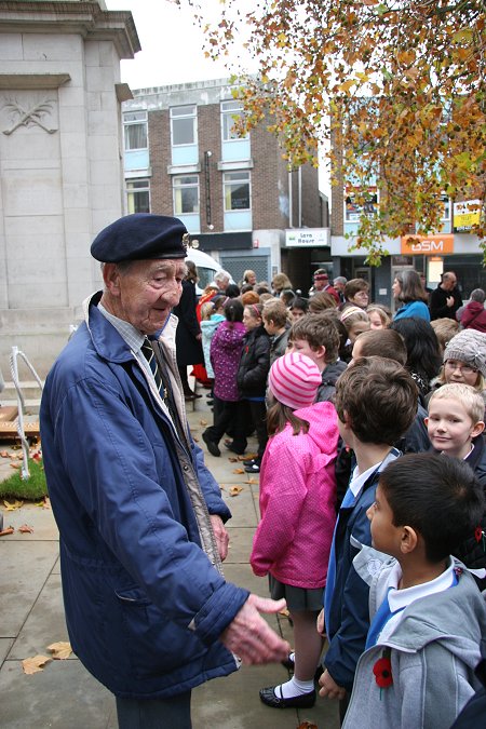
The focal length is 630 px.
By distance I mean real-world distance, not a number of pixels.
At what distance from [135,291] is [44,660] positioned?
249 centimetres

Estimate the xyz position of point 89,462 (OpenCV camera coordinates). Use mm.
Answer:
(-422, 269, 1734)

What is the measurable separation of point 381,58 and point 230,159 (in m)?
23.9

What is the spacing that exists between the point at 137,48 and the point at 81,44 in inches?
56.1

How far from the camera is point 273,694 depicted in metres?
3.18

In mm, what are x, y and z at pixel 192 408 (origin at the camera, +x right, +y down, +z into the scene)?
(-794, 700, 10008)

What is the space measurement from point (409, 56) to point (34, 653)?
7.50 m

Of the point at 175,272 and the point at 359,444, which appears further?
the point at 359,444

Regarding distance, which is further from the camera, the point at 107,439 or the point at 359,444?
the point at 359,444

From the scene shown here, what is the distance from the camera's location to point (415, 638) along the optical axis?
166 cm

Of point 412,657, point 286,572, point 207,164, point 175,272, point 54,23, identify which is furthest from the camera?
point 207,164

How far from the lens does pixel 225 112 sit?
31.9 m

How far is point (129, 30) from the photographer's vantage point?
952 centimetres

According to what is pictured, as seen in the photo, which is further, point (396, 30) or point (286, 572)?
point (396, 30)

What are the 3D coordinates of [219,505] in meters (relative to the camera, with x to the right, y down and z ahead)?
(-0.09, 0.55, 2.46)

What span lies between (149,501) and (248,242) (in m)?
30.9

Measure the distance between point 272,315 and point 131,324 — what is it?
14.5 feet

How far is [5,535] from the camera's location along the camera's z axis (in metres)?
5.12

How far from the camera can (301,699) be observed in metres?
3.15

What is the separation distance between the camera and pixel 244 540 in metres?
5.09

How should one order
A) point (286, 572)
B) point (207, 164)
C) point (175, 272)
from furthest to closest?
point (207, 164) → point (286, 572) → point (175, 272)

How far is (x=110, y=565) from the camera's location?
187cm

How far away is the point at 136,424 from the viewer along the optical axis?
181cm
